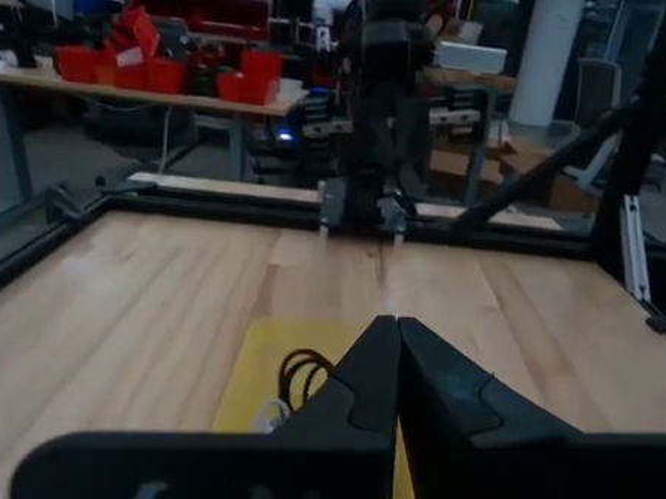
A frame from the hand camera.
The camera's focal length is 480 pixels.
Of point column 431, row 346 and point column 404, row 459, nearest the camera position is point column 431, row 346.
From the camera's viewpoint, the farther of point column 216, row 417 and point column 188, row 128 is point column 188, row 128.
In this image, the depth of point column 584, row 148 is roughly 65.6cm.
